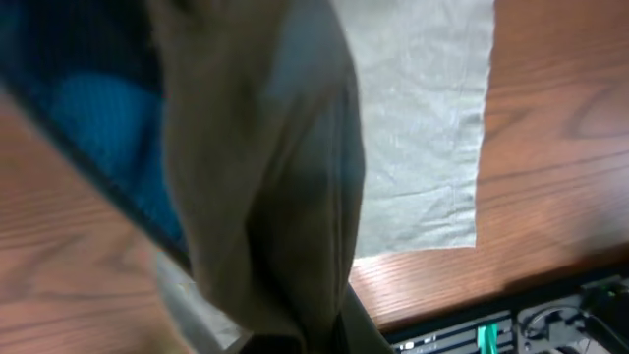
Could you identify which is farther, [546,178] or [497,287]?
[497,287]

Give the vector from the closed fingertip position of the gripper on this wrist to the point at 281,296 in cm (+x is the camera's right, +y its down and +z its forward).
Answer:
(-0.8, -0.4, -1.6)

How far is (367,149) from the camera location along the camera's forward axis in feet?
0.907

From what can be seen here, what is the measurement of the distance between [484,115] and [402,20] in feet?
0.364

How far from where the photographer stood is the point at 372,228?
0.302 metres

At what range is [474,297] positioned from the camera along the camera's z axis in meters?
0.349

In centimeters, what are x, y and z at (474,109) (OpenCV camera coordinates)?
(13.7, -5.9, 27.7)

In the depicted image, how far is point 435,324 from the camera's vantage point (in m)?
0.347

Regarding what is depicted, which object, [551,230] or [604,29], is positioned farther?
[551,230]

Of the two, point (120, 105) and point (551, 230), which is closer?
point (120, 105)

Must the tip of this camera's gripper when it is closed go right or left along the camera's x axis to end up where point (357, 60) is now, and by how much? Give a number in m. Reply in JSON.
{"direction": "right", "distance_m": 0.033}

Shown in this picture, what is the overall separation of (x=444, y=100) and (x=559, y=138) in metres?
0.126

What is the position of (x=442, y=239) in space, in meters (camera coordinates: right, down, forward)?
(0.125, 0.061, 0.317)

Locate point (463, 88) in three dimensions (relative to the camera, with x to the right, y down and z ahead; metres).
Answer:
(0.124, -0.076, 0.269)

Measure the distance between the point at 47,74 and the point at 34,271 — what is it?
0.566ft

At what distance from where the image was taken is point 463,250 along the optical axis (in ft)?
1.071

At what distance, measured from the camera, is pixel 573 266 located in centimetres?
35.4

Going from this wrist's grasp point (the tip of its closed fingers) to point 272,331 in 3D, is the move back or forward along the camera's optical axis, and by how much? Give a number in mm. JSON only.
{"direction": "back", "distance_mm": 32}

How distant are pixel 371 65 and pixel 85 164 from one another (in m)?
0.242

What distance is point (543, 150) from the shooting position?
30.0cm

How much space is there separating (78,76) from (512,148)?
14.40 inches

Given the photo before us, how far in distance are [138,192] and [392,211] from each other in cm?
22.2

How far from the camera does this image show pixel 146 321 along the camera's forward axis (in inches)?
12.10

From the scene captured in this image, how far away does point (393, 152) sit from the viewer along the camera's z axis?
281 millimetres

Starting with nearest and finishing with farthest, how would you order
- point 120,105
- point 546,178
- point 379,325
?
point 120,105 → point 546,178 → point 379,325

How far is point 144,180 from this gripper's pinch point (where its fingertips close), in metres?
0.217

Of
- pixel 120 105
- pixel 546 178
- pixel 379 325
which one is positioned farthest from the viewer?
pixel 379 325
